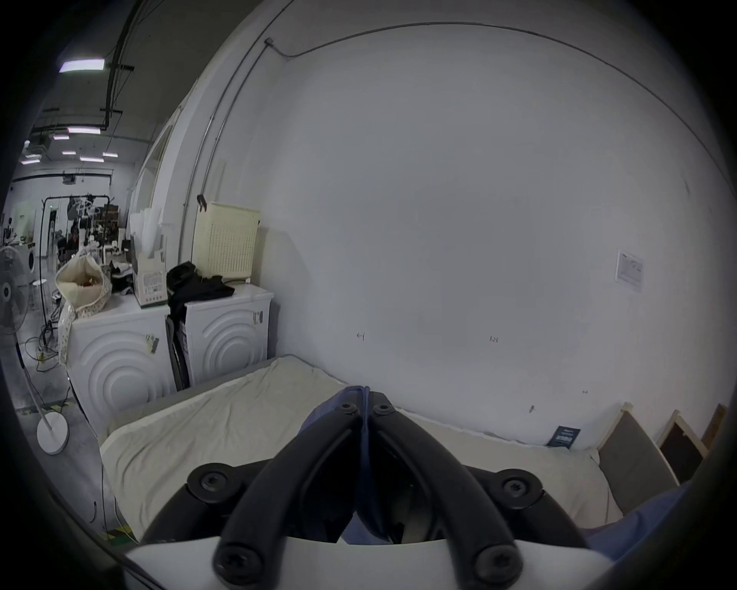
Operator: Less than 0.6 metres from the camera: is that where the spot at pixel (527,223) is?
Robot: no
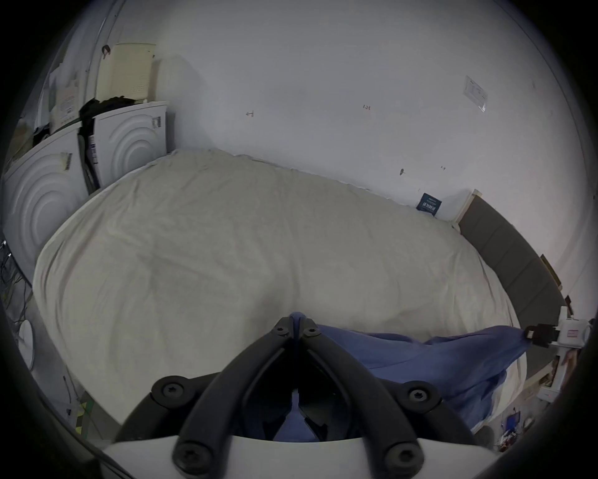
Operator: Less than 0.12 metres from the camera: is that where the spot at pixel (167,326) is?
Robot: no
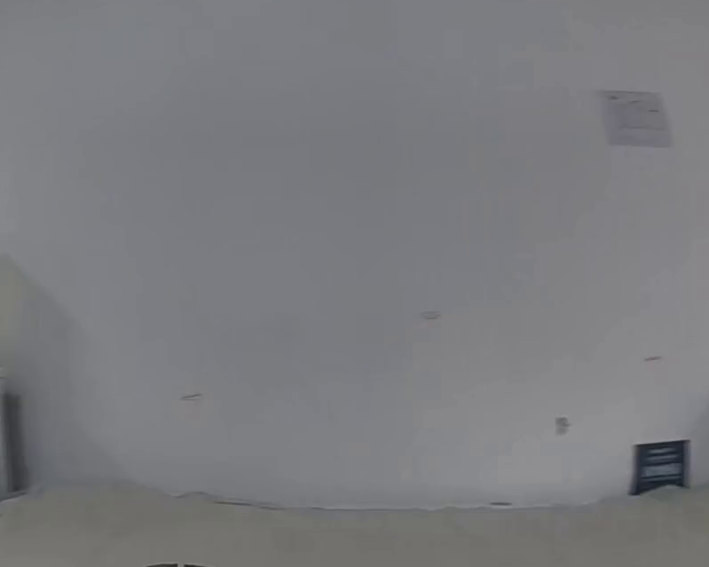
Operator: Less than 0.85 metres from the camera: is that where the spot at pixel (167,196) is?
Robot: no
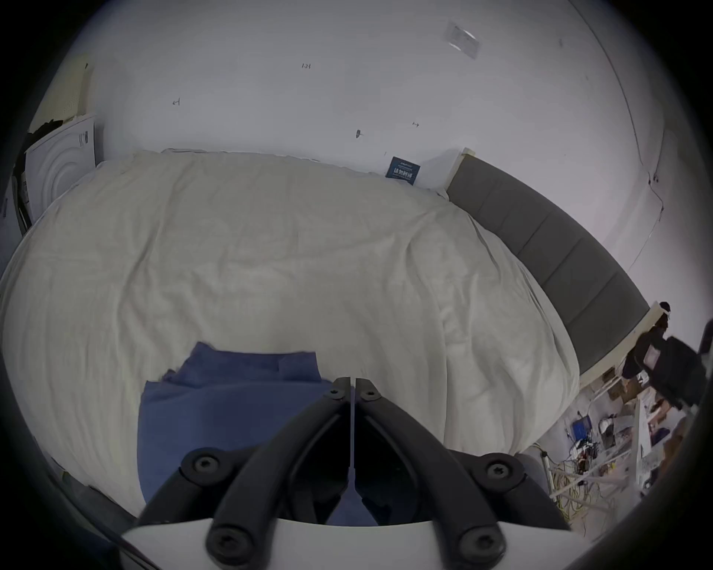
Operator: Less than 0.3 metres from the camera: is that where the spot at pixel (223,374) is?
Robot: yes
